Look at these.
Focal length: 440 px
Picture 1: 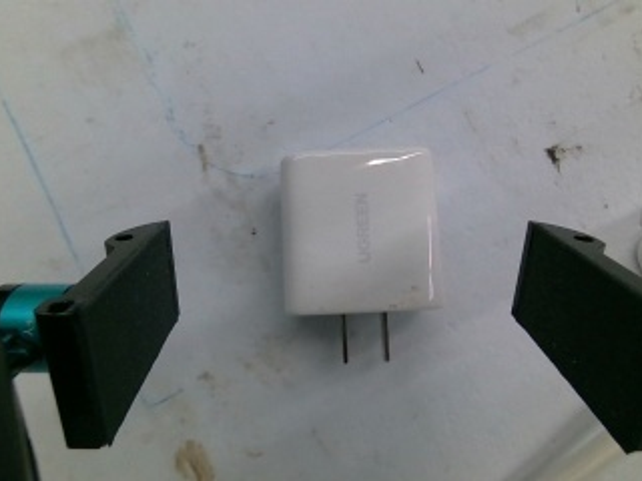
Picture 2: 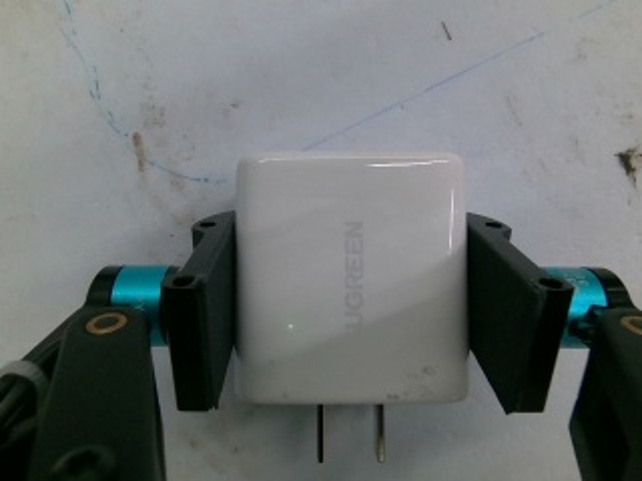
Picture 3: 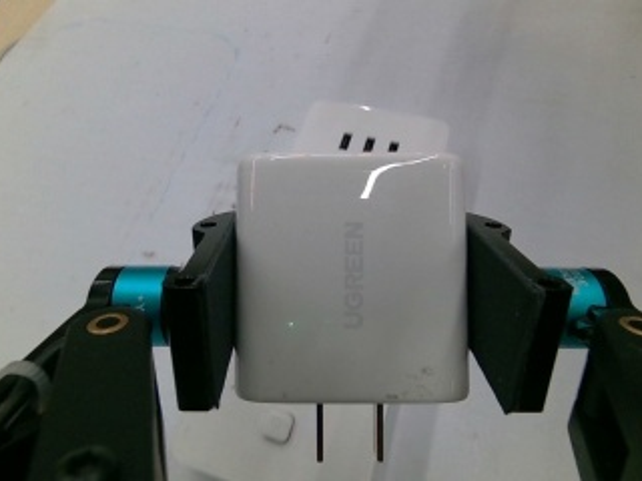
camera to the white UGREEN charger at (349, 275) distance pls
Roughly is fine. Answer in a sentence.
The camera is separated from the white UGREEN charger at (349, 275) by 8 cm.

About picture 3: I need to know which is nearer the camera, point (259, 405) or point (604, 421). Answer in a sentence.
Of point (259, 405) and point (604, 421), the camera is closer to point (604, 421).

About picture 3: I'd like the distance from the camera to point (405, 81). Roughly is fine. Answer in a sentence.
Point (405, 81) appears at a camera distance of 32 cm.

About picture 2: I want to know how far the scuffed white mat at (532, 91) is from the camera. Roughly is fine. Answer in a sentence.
The distance from the camera to the scuffed white mat at (532, 91) is 12 cm.

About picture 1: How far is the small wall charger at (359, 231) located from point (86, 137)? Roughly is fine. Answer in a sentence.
In the real scene, the small wall charger at (359, 231) and point (86, 137) are separated by 11 cm, point to point.

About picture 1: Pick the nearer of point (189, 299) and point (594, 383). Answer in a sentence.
Of the two, point (189, 299) and point (594, 383), the one nearest the camera is point (594, 383).

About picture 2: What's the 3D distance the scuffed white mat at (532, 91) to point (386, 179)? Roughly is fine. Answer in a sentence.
The 3D distance between the scuffed white mat at (532, 91) and point (386, 179) comes to 7 cm.

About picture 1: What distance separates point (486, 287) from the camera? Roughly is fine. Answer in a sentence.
Point (486, 287) lies at roughly 15 cm from the camera.

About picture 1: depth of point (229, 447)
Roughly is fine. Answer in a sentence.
Seen from the camera, point (229, 447) lies at a depth of 15 cm.

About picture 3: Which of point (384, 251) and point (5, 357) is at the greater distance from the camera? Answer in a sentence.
Comparing how far point (384, 251) and point (5, 357) are from the camera, the farther is point (5, 357).

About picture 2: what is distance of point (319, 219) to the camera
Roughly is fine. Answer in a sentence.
In camera coordinates, point (319, 219) has a depth of 8 cm.

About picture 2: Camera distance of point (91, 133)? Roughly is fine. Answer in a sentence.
From where the picture was taken, point (91, 133) is about 11 cm away.

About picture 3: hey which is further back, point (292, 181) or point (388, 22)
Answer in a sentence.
Of point (292, 181) and point (388, 22), the more remote from the camera is point (388, 22).

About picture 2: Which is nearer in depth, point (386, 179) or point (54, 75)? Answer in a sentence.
In the depth comparison of point (386, 179) and point (54, 75), the closer one is point (386, 179).

